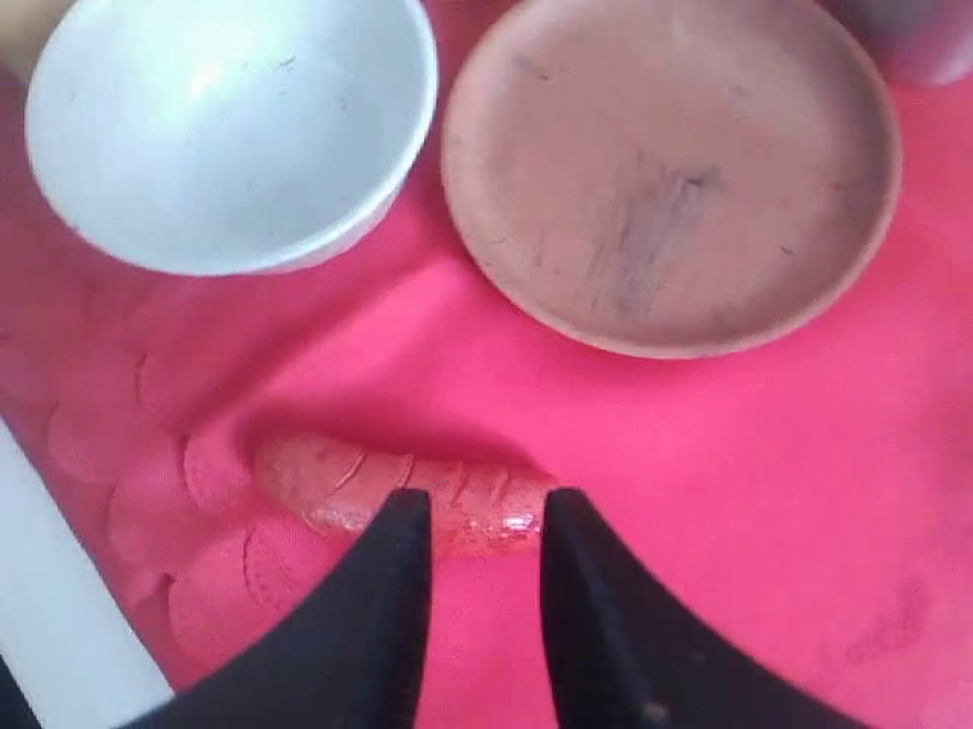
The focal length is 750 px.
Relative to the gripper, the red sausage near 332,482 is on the left.
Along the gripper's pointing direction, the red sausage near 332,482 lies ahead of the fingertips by 9.1 cm.
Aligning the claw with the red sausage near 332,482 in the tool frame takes 4.5 cm left and 4.4 cm down.
